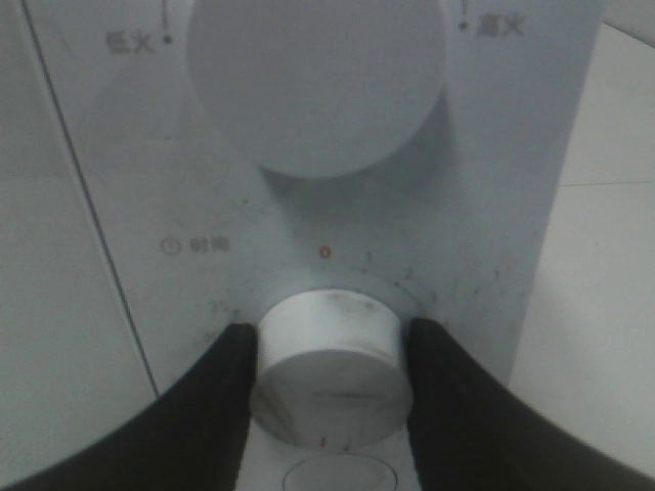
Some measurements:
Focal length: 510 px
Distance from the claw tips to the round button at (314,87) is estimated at 0.07 meters.
